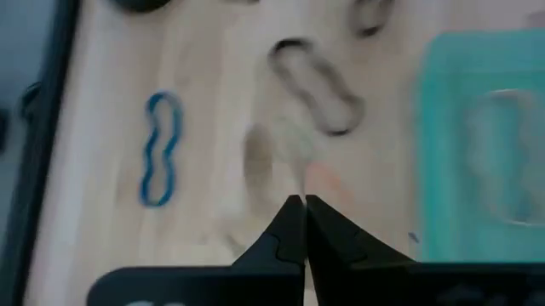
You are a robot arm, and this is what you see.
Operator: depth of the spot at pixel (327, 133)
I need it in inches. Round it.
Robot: 13 inches
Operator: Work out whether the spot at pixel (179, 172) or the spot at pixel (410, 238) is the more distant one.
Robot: The spot at pixel (179, 172)
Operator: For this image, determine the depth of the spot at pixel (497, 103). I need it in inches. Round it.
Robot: 12 inches
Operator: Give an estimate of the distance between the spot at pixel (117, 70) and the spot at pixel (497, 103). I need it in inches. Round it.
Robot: 20 inches
